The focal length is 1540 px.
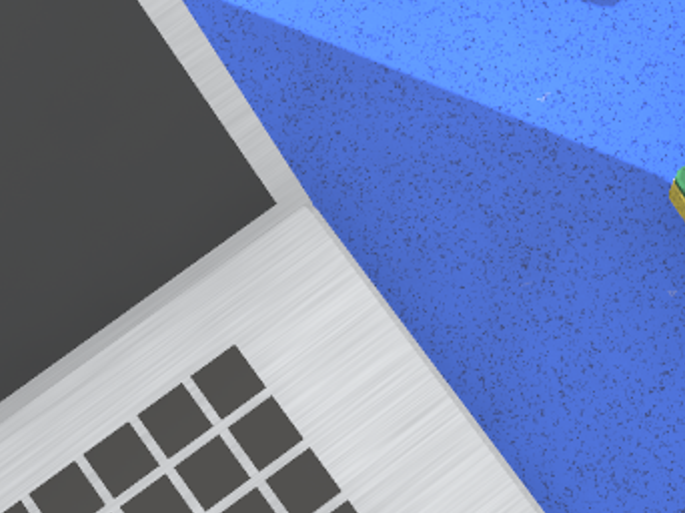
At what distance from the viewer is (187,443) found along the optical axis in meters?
0.46

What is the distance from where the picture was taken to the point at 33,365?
0.45 m

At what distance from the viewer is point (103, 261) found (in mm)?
438

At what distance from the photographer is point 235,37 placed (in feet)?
1.63

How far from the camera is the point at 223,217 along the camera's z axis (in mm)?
453
